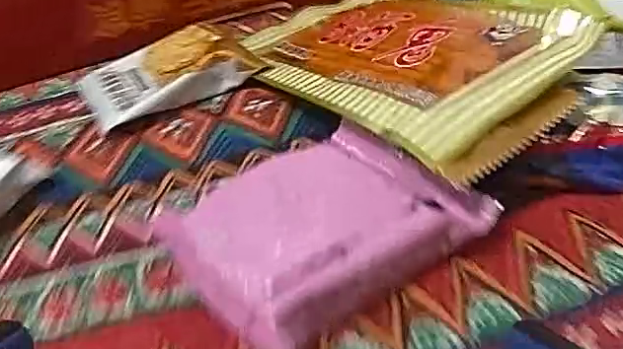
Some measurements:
Suppose someone exchanges the positions of the orange-and-green pack @ (425, 73) and the pink pack @ (326, 236); where would the orange-and-green pack @ (425, 73) sit relative to the pink pack @ (326, 236) in the photo, left or right?
Answer: left
If every pixel's x is replaced by image width minus x, does the pink pack @ (326, 236) then sit to the left or right of the orange-and-green pack @ (425, 73)?
Answer: right
